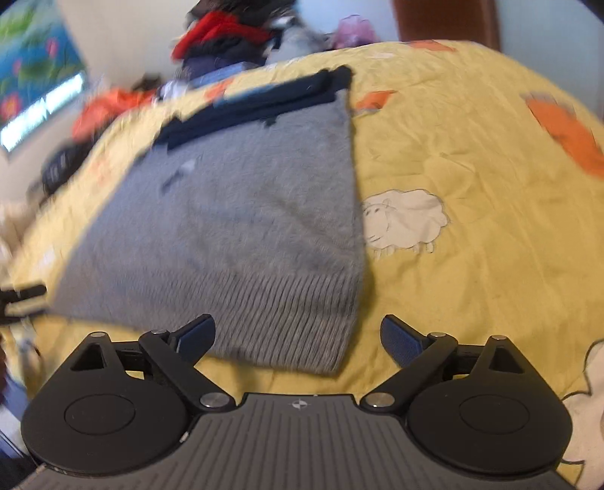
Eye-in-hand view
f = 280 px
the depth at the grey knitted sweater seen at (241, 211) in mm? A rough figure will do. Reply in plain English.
About 252 mm from the camera.
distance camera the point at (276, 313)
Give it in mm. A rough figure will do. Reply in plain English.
173 mm from the camera.
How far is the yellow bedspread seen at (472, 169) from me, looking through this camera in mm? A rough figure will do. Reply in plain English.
Close to 204 mm.
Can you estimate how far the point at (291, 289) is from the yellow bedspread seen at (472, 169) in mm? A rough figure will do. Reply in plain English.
Approximately 186 mm.
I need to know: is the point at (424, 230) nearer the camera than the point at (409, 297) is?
nope
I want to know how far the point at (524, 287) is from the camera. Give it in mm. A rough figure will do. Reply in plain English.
I'd estimate 129 mm.
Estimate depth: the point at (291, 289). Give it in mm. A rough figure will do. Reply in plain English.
Depth: 180 mm.
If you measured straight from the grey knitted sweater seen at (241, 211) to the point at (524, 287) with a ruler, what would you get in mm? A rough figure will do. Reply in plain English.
Just about 232 mm.
